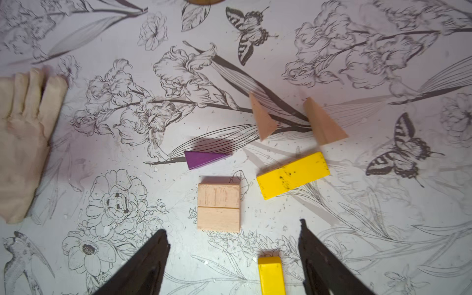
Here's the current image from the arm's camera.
Report the distance the wooden square at pixel (219,207) lies ahead of the fingertips along the gripper's heading.
Answer: 10.5 centimeters
The purple wedge at pixel (202,159): still ahead of the fingertips after they advance 6 centimeters in the direction they face?
Answer: Yes
